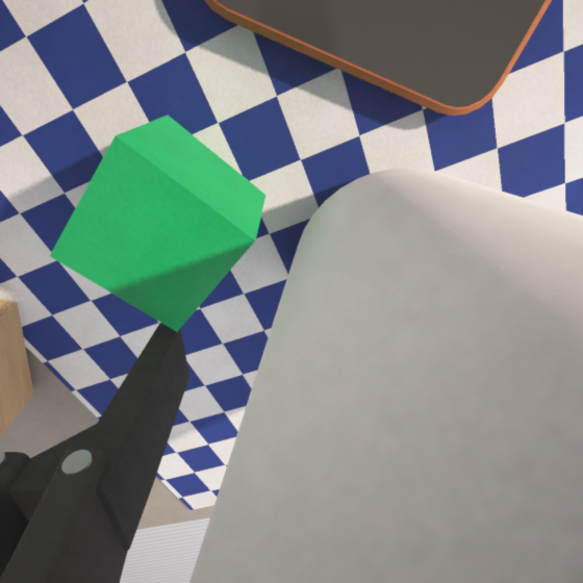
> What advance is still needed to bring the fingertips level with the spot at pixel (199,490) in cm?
2.8 cm
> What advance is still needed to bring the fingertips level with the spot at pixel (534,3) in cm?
1.5 cm
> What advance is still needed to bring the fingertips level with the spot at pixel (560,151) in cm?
2.3 cm
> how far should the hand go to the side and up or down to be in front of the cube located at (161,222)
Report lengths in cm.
2.8 cm to the left, then 4.2 cm up
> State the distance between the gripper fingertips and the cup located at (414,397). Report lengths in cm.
8.3 cm
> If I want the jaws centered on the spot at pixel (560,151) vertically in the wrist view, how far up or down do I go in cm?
5.1 cm up
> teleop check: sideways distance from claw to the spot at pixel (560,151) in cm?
7.4 cm to the right
